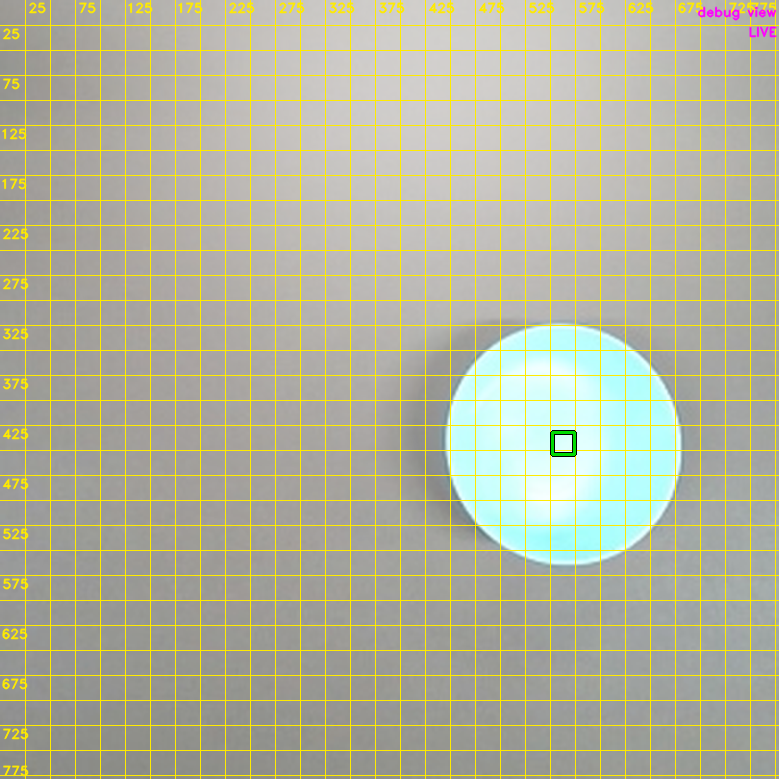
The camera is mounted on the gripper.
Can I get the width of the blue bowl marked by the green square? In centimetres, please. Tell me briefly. For the blue bowl marked by the green square, the width is 12.2 centimetres.
